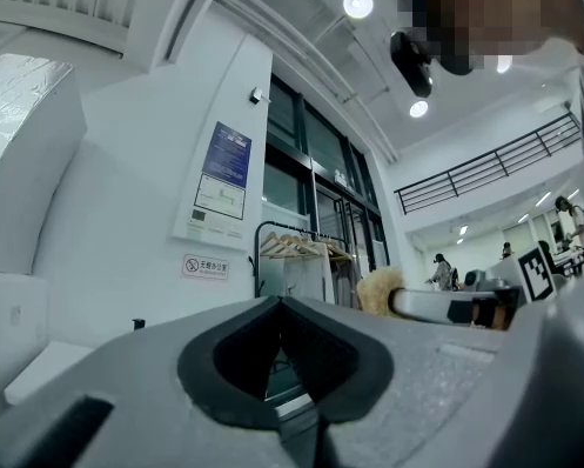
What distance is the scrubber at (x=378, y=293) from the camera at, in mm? The camera is 162 millimetres from the scrubber at (x=378, y=293).
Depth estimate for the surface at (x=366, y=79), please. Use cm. Looks like 303.5 centimetres.
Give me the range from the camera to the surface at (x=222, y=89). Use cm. About 112.3 centimetres from the camera.
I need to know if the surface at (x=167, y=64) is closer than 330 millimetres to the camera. Nope
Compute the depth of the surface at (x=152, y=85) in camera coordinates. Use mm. I'd say 710 millimetres.
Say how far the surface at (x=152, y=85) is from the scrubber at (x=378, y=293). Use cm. They're about 151.6 centimetres apart.
